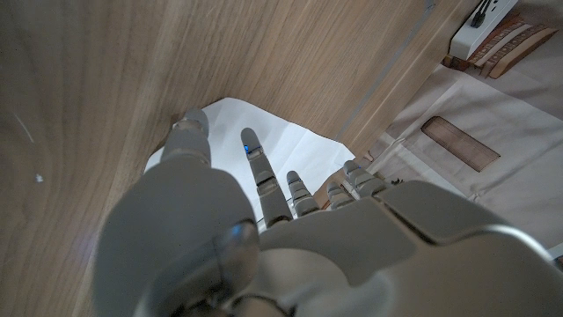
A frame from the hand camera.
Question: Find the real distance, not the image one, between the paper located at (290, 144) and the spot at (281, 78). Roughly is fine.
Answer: 118mm.

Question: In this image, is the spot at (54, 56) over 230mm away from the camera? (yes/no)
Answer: No.

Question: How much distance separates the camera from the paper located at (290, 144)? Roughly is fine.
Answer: 327mm.

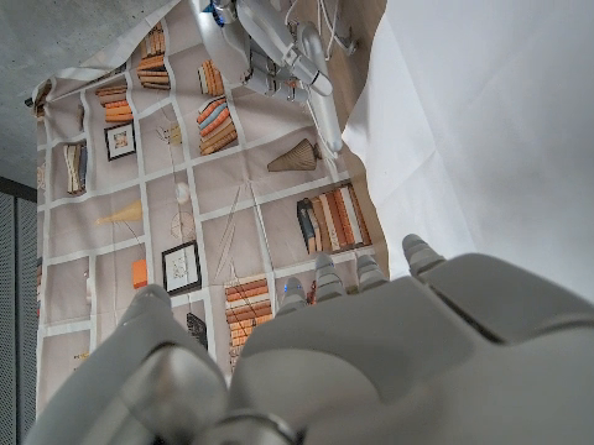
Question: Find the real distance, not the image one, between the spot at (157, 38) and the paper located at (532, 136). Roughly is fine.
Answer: 1026mm.

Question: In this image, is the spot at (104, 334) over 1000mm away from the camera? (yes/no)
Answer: No.

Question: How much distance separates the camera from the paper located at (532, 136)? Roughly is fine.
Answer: 154mm.

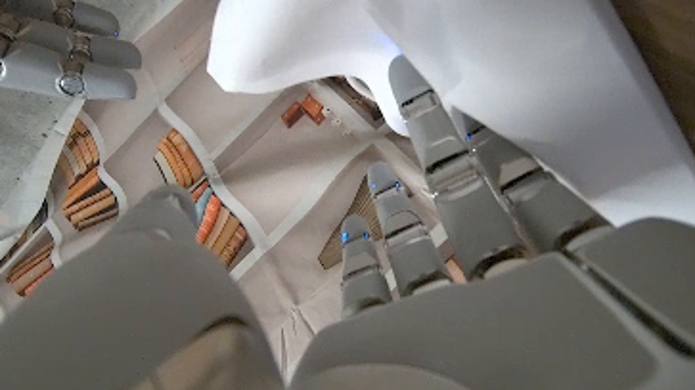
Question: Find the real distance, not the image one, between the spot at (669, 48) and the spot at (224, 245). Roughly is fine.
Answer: 561mm.

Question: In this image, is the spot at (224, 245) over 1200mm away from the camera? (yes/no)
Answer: No.

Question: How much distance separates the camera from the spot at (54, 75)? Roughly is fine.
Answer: 196mm.

